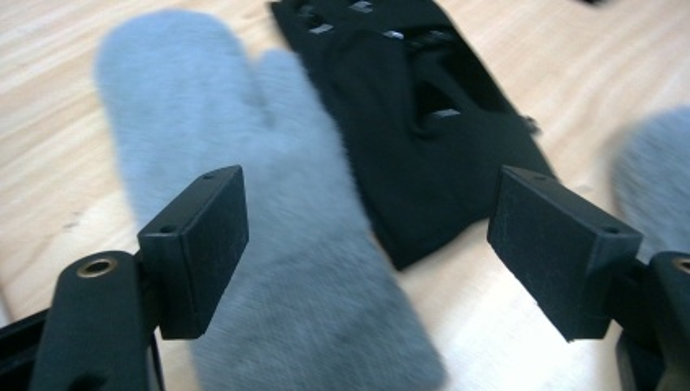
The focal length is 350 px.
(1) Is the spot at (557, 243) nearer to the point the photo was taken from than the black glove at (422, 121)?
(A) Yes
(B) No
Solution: A
